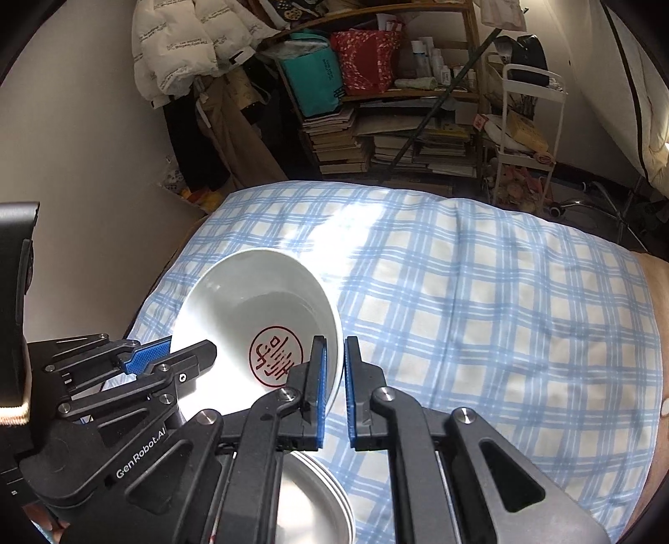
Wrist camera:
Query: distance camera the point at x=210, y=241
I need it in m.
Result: Approximately 0.464 m.
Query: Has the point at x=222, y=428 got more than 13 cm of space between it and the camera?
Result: No
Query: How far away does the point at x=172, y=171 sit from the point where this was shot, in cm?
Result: It's about 91.5 cm away.
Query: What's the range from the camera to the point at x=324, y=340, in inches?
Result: Depth: 4.6 in.
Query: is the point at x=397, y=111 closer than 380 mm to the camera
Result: No
